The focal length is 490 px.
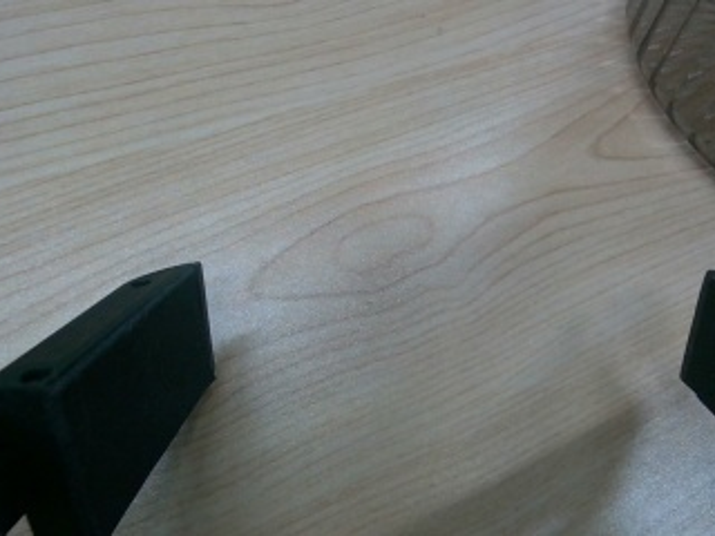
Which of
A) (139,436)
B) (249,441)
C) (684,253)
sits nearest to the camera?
(139,436)

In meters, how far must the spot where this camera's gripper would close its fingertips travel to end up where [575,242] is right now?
0.036

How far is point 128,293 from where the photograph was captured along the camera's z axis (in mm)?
78

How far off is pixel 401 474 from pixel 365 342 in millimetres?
27

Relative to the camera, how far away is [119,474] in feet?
0.218

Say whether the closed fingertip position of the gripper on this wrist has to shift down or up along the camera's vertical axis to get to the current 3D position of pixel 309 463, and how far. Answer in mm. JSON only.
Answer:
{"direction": "down", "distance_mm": 29}

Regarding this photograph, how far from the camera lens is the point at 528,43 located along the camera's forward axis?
0.488ft

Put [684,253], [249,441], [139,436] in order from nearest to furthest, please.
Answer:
[139,436]
[249,441]
[684,253]

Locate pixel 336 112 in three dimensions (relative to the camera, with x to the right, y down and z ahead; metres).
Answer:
(-0.005, -0.042, 0.132)

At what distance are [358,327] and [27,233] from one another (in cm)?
7.6

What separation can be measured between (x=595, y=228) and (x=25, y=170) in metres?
0.138

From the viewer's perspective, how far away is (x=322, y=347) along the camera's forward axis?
10.2 cm

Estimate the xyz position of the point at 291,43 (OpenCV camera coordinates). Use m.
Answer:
(-0.019, -0.066, 0.145)

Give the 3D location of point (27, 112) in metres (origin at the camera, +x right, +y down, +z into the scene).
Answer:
(-0.082, -0.039, 0.130)

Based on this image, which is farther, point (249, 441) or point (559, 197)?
point (559, 197)

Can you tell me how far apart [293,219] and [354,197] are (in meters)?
0.016

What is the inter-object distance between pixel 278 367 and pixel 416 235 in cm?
4.4

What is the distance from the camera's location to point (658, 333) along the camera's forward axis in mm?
104

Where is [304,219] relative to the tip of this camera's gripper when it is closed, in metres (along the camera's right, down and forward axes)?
(-0.032, -0.019, 0.004)

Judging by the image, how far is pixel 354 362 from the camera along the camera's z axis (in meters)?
0.101

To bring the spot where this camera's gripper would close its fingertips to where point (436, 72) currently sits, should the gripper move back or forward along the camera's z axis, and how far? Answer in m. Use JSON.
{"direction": "forward", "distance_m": 0.029}

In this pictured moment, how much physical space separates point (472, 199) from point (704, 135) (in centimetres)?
6.9

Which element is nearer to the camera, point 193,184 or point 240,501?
point 240,501

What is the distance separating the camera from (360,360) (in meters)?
0.101

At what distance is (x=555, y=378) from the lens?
9.9 cm

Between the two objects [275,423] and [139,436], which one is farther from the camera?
[275,423]

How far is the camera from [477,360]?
101 millimetres
